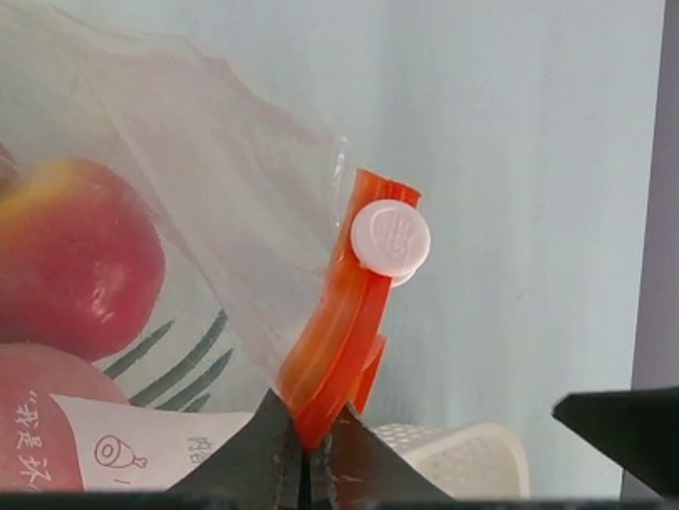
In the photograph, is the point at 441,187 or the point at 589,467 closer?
the point at 441,187

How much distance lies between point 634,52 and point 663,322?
0.34 m

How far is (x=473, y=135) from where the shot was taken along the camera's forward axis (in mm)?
529

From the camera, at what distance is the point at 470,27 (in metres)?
0.52

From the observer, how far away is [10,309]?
0.25 metres

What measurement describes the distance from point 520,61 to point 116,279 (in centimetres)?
42.5

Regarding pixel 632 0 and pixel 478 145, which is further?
pixel 632 0

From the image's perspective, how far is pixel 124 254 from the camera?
267 mm

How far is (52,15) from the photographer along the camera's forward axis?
0.30m

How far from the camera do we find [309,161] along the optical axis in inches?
16.22

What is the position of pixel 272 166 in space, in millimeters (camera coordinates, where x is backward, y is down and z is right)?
(-391, -52, -40)

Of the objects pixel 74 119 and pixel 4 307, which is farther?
pixel 74 119

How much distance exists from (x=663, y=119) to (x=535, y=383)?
406 millimetres

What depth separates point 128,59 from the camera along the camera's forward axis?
328 mm

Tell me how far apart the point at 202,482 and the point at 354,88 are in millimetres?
382

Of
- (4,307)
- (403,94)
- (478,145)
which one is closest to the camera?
(4,307)

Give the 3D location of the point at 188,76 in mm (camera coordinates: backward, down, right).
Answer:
(-352, -95, -80)

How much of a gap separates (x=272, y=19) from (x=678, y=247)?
0.64m

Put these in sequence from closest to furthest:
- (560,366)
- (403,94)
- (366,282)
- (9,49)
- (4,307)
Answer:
(366,282) < (4,307) < (9,49) < (403,94) < (560,366)

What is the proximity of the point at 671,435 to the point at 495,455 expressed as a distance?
0.20 meters

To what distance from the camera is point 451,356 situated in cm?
53.3

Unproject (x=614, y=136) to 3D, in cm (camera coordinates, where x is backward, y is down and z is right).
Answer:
(-69.9, -12.2, 28.5)

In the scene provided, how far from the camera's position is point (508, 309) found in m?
0.59
